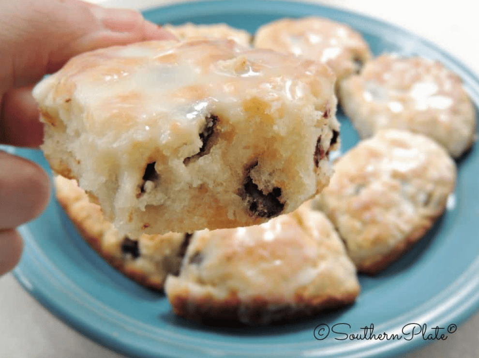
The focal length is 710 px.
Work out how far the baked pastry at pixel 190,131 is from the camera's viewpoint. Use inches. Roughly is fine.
6 in

